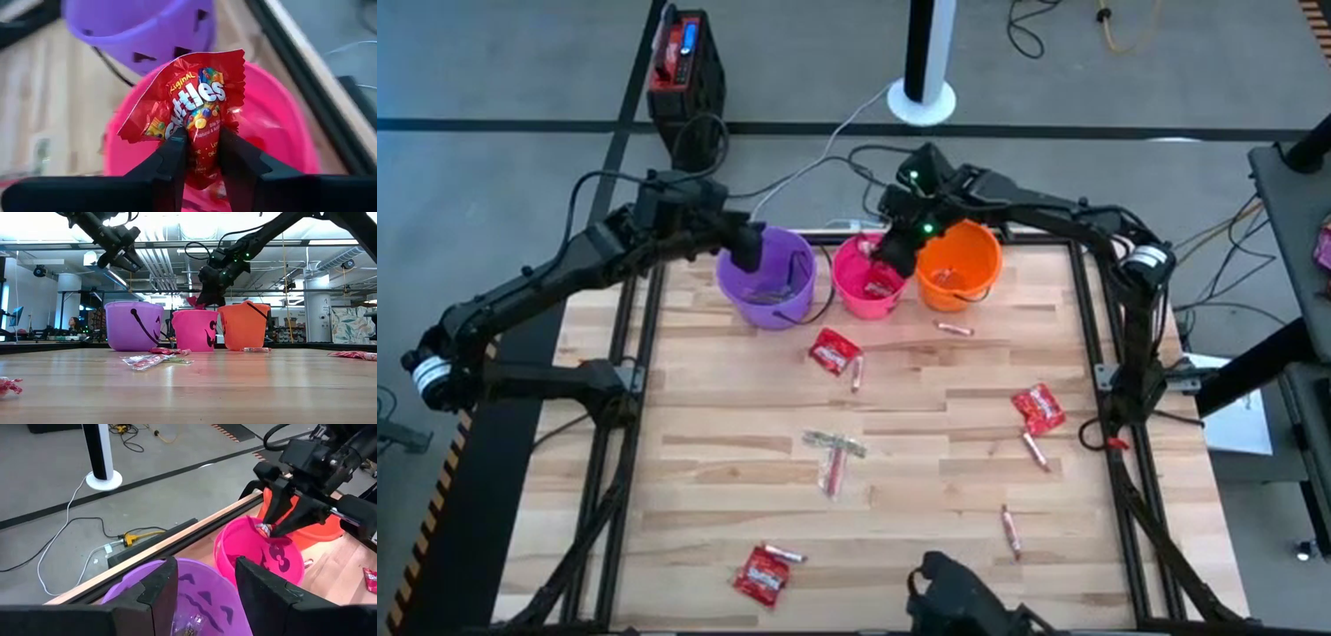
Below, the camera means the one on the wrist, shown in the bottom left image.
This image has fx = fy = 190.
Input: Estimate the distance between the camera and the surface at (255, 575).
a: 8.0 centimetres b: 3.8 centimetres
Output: a
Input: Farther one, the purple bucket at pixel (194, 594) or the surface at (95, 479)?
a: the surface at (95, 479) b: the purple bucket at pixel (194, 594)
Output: a
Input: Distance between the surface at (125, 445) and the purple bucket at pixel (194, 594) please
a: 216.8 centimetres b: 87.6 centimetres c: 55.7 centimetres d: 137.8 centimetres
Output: a
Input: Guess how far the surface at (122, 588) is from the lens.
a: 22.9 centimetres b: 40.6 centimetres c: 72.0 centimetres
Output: a
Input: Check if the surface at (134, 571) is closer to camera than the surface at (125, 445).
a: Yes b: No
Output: a
